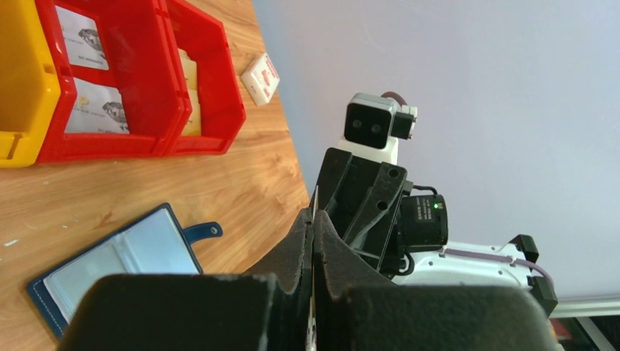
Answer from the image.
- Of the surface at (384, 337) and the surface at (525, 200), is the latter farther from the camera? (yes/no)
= yes
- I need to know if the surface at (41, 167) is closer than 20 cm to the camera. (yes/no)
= no
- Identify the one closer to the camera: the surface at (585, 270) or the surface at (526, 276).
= surface at (526, 276)
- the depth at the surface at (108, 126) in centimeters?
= 32
